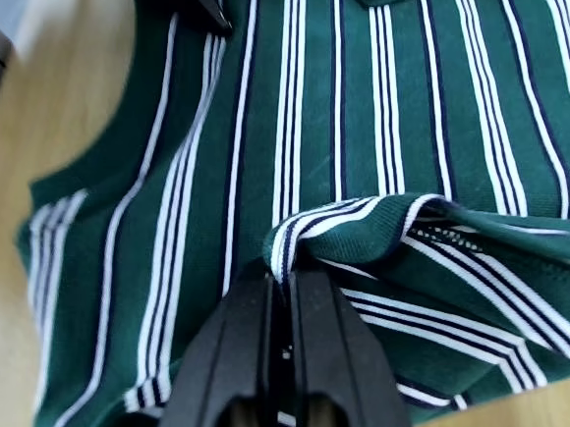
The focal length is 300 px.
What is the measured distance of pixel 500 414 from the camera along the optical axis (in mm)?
110

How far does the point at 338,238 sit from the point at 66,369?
0.133m

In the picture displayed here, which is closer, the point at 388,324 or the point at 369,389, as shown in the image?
the point at 369,389

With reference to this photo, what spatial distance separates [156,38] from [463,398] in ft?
0.785

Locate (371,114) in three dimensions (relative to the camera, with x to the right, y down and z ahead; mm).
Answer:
(46, -53, 159)

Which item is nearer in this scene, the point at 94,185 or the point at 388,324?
the point at 388,324

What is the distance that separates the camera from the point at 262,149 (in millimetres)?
155

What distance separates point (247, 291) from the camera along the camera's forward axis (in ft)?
0.250

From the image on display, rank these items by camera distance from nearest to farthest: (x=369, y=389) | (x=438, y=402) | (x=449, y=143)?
(x=369, y=389) → (x=438, y=402) → (x=449, y=143)

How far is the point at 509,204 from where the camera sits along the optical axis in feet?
0.412

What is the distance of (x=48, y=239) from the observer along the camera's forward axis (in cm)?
14.7

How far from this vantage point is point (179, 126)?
0.521 ft

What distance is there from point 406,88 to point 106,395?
201mm

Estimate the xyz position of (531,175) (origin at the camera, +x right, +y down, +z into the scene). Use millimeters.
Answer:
(110, -17, 131)

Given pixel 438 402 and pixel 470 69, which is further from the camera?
pixel 470 69

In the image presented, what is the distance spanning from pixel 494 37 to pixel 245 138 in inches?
5.55

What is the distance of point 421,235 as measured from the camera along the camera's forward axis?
4.06 inches

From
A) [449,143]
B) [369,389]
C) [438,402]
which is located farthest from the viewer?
[449,143]

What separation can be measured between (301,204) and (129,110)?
118 mm

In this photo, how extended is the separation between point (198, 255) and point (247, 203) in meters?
0.033

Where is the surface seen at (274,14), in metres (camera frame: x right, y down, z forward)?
(-0.006, -0.114, 0.176)

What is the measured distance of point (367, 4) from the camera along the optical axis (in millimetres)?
171

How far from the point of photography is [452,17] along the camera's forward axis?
0.161 metres
